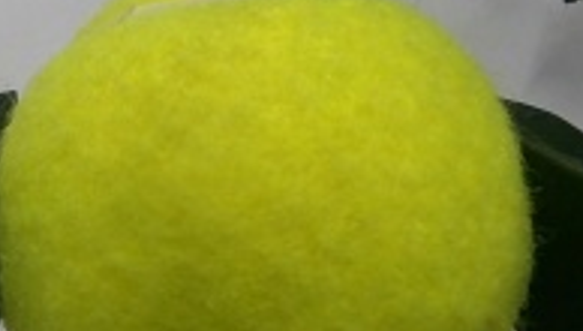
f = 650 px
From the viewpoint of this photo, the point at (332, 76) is 7.2 centimetres away.
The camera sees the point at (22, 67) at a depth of 22.8 centimetres.
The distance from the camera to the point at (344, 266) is 6.9 centimetres.
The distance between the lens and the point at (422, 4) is 30.0 centimetres.
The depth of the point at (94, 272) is 7.0 centimetres.
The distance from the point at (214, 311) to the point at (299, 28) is 3.2 centimetres.
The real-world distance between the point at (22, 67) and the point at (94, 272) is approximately 18.2 centimetres.
